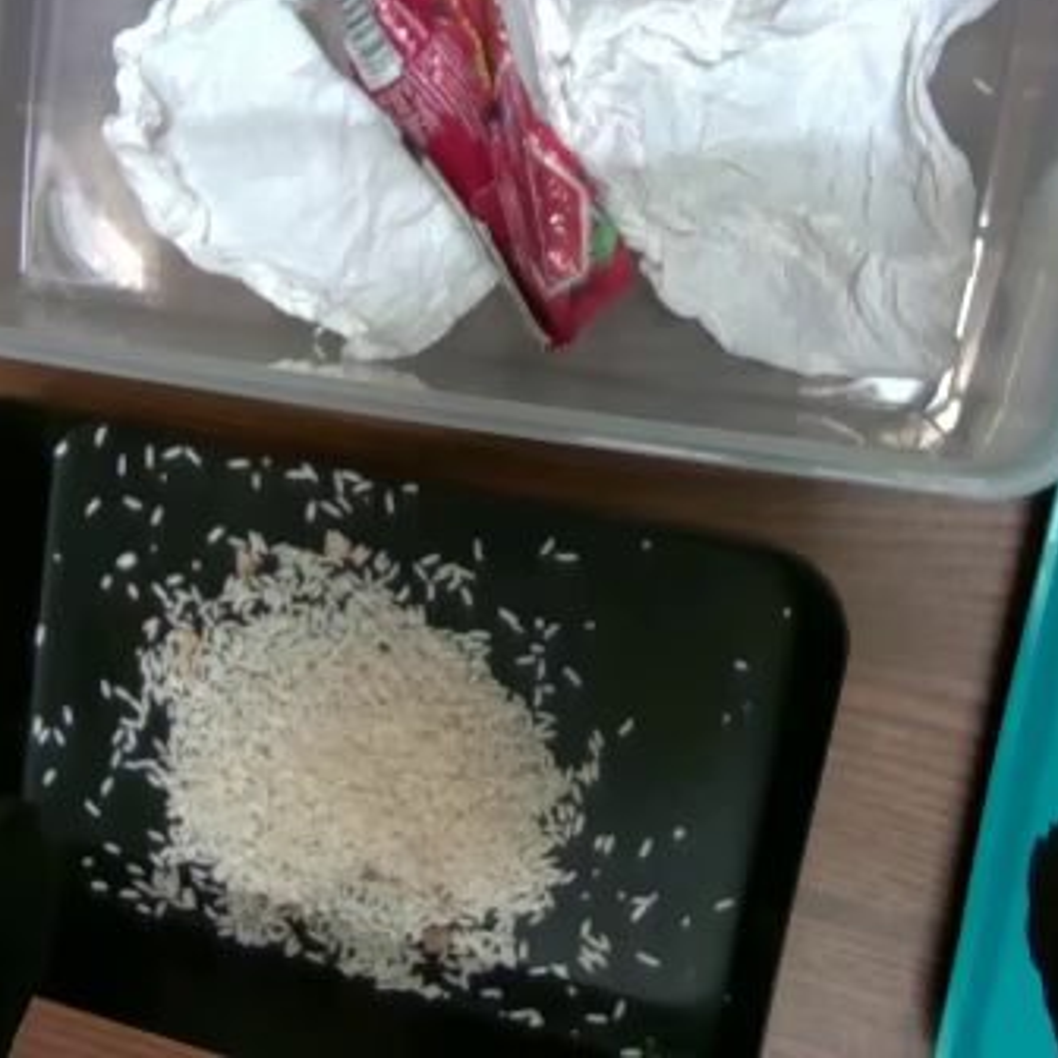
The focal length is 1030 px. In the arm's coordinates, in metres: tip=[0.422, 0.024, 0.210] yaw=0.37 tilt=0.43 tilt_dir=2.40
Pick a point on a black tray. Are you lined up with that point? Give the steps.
Black tray: at (694, 602)
Going straight down, the gripper lands at: (686, 555)
Offset right in the image ≈ 0.002 m
Offset up in the image ≈ -0.015 m
Image right, in the arm's axes = (cos(yaw), sin(yaw)) = (cos(0.37), sin(0.37)) = (0.932, 0.362)
Image up, in the arm's axes = (-sin(yaw), cos(yaw)) = (-0.362, 0.932)
Move = offset right × image right + offset up × image up = 0.002 × (0.932, 0.362) + (-0.015) × (-0.362, 0.932) = (0.007, -0.013) m
Goal = tip + move = (0.422, 0.024) + (0.007, -0.013) = (0.429, 0.011) m
Distance to move = √(0.007² + (-0.013)²) = 0.015 m
Lined up (within 0.02 m)? 0.015 < 0.02, so yes
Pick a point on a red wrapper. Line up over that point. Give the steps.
Red wrapper: at (423, 20)
Going straight down, the gripper lands at: (686, 555)
Offset right in the image ≈ -0.070 m
Offset up in the image ≈ 0.144 m
Image right, in the arm's axes = (cos(yaw), sin(yaw)) = (cos(0.37), sin(0.37)) = (0.932, 0.362)
Image up, in the arm's axes = (-sin(yaw), cos(yaw)) = (-0.362, 0.932)
Move = offset right × image right + offset up × image up = -0.070 × (0.932, 0.362) + 0.144 × (-0.362, 0.932) = (-0.117, 0.109) m
Goal = tip + move = (0.422, 0.024) + (-0.117, 0.109) = (0.305, 0.133) m
Distance to move = √((-0.117)² + 0.109²) = 0.160 m
Lined up to begin with (within 0.02 m)? 0.160 ≥ 0.02, so no
